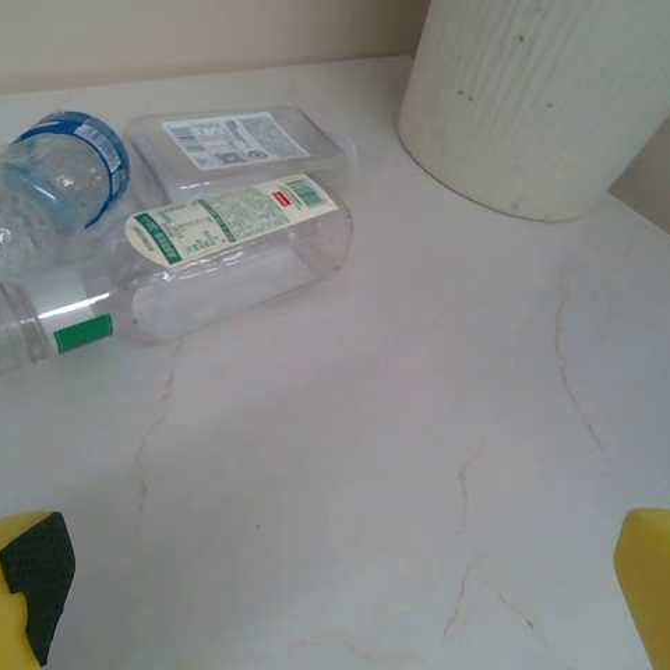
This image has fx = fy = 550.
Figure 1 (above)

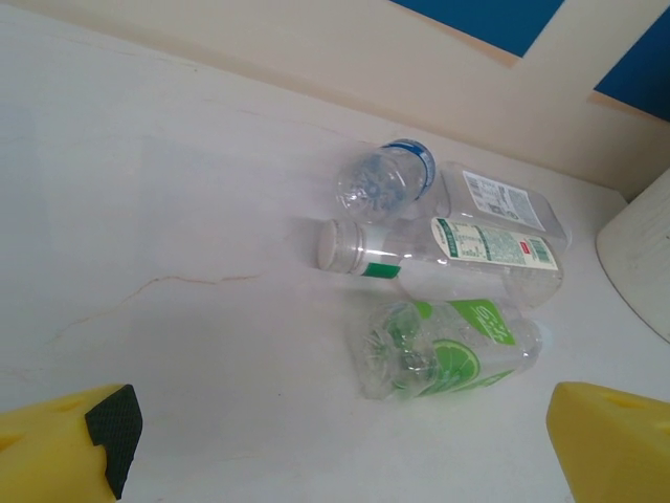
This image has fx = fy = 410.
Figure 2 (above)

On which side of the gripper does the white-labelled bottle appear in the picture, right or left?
right
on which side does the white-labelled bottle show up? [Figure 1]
left
